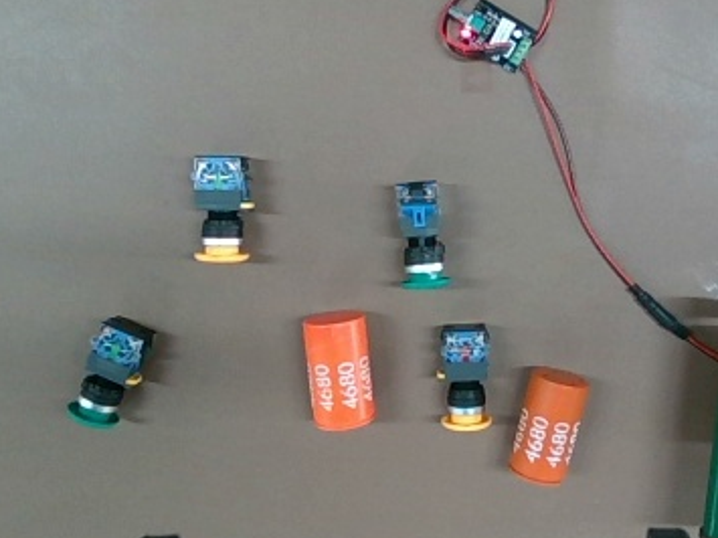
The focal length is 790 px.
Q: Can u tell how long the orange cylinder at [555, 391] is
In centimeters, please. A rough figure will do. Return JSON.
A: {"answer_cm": 8}
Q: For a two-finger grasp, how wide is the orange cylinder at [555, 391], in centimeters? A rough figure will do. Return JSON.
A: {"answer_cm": 4}
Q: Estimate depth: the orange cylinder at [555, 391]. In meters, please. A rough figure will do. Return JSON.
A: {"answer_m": 0.58}
